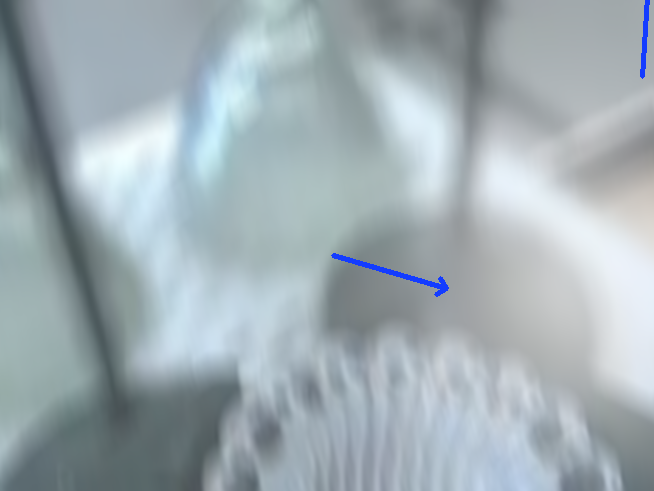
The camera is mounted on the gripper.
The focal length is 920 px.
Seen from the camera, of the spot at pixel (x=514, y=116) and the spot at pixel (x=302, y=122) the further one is the spot at pixel (x=514, y=116).
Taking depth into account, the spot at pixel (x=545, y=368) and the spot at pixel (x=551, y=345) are 0.006 m apart.
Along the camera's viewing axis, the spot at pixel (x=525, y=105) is 2.112 m out.
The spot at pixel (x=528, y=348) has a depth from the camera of 0.213 m.
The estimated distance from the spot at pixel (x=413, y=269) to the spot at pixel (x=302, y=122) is 0.049 m.
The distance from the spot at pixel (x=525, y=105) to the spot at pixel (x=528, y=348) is 1.972 m.
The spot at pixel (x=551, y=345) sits 0.215 m from the camera.
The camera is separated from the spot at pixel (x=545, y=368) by 0.212 m.
